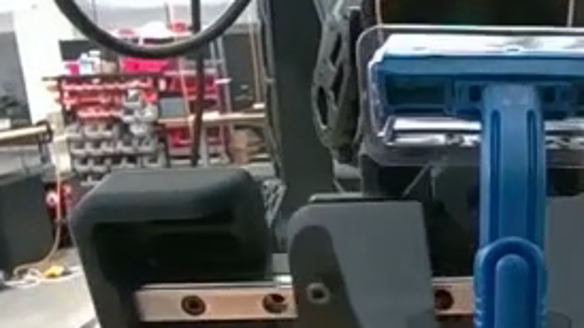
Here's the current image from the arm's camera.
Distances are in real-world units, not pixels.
The direct distance between the spot at column 342, row 292 and the spot at column 288, row 120 works out to 36 cm.
The direct distance between the spot at column 276, row 7 and the blue razor at column 497, row 267 works out to 42 cm.
The direct distance between the spot at column 15, row 62 and the spot at column 222, row 107 works out to 136 cm.
The direct distance between the spot at column 482, row 301 and the spot at column 352, row 218 works out to 6 cm.
The spot at column 352, row 218 sits 15 cm from the camera.
From the viewpoint of this photo, the blue razor at column 497, row 267 is 9 cm away.
